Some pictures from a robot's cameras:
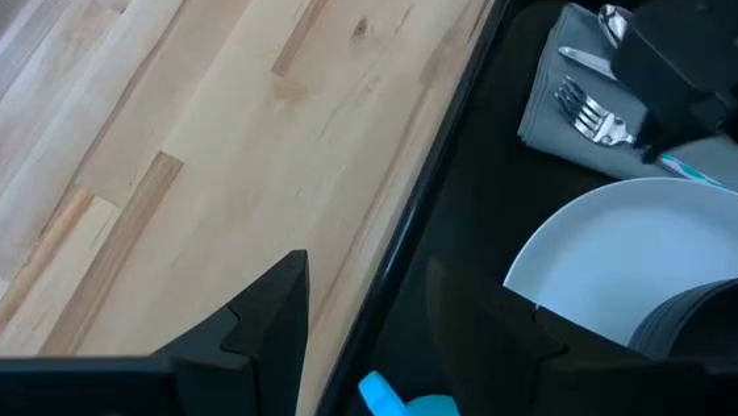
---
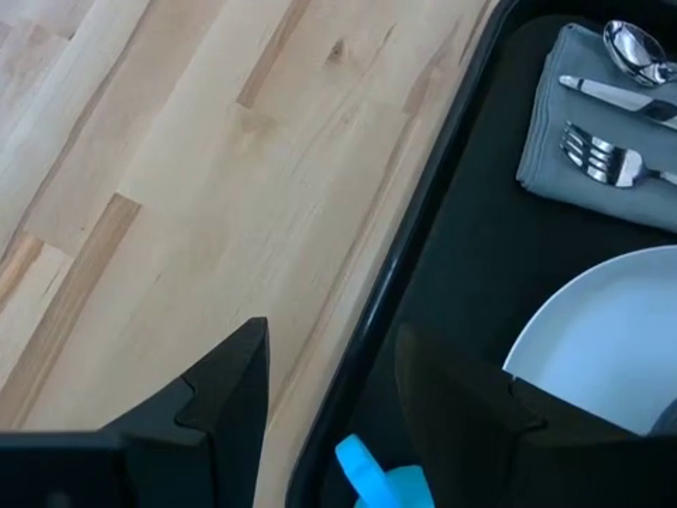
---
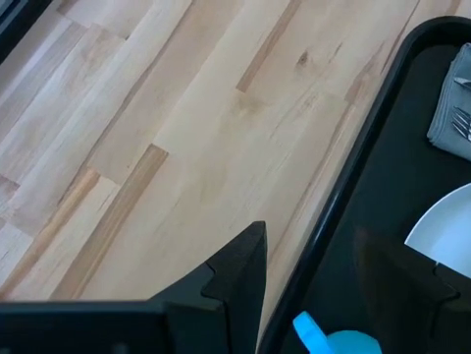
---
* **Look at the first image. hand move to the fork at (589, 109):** right by 196 millimetres, up by 6 millimetres, forward by 244 millimetres
